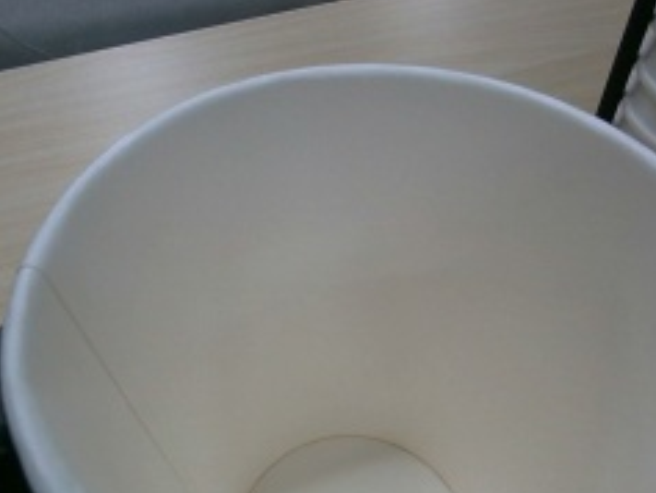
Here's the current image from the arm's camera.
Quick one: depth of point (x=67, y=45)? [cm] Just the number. 173.8
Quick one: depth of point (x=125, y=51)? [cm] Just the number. 33.2
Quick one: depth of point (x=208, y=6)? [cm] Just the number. 191.7
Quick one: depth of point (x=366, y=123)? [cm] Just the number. 9.3
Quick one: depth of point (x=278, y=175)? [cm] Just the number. 9.5
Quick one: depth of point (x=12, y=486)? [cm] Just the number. 6.7
